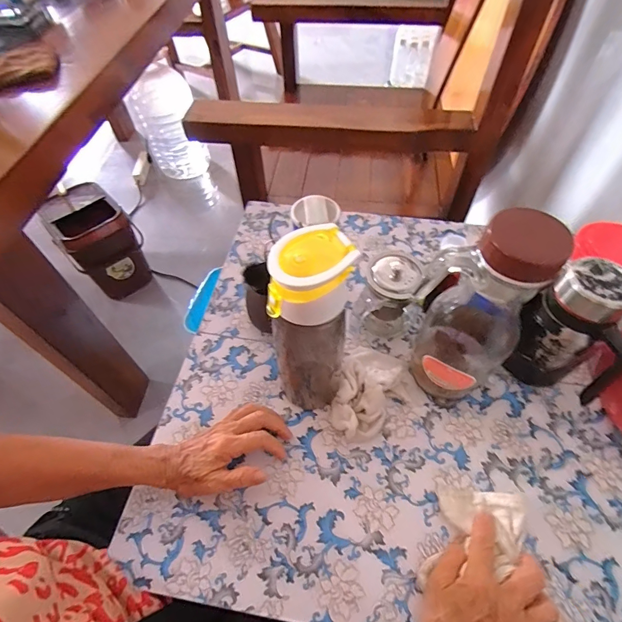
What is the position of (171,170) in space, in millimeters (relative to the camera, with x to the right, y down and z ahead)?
(-607, -612, 1633)

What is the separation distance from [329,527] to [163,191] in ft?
5.423

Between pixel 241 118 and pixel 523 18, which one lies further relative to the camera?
pixel 241 118

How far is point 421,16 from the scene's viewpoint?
107.8 centimetres

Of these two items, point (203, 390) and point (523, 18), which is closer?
point (203, 390)

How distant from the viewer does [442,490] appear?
41.9cm

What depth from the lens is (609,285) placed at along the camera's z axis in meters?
0.374

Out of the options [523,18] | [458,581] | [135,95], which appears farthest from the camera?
[135,95]

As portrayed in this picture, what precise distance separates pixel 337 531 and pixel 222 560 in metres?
0.122

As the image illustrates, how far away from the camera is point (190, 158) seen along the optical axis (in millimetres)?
1609

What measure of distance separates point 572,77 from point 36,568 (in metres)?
1.148

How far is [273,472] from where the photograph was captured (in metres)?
0.434

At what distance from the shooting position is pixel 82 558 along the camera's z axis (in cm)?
37.8

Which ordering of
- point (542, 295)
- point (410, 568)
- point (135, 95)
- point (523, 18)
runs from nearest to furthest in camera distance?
point (410, 568) → point (542, 295) → point (523, 18) → point (135, 95)

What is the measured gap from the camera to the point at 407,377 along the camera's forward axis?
481 mm

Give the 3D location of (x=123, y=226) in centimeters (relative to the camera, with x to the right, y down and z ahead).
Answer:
(-55.3, -24.9, 110.8)

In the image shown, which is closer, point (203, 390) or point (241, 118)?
point (203, 390)

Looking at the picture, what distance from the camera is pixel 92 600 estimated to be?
1.063ft

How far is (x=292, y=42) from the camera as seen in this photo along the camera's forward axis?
1.171 metres

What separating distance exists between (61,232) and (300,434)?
95.0 cm

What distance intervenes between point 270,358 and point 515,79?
594 millimetres

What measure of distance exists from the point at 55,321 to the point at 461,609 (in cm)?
81.5

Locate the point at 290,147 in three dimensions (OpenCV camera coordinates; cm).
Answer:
(-4.2, -33.2, 76.1)
